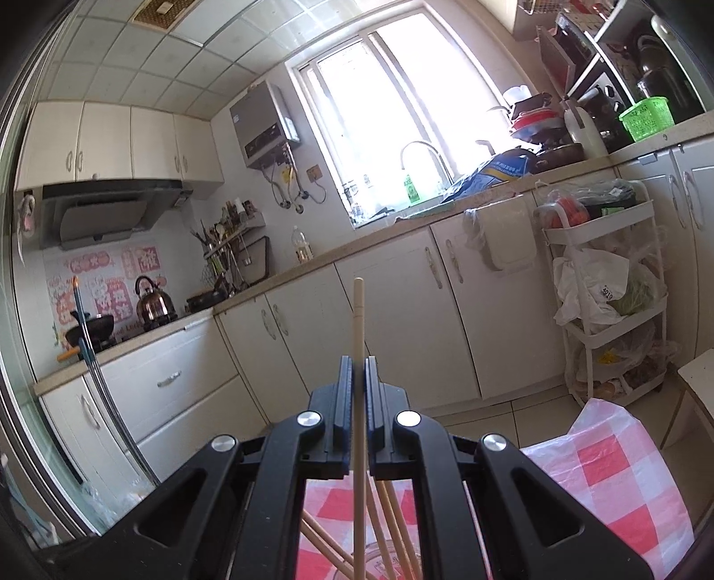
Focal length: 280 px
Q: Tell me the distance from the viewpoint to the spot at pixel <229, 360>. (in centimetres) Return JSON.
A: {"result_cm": 130.1}
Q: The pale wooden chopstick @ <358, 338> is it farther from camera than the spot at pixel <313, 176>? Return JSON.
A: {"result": false}
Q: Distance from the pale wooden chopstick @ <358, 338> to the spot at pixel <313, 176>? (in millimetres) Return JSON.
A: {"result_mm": 1590}
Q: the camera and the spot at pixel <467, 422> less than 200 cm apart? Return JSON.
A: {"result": true}
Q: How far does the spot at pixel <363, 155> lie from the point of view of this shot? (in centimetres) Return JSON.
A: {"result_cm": 148.1}
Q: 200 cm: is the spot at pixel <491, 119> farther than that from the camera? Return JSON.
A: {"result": false}
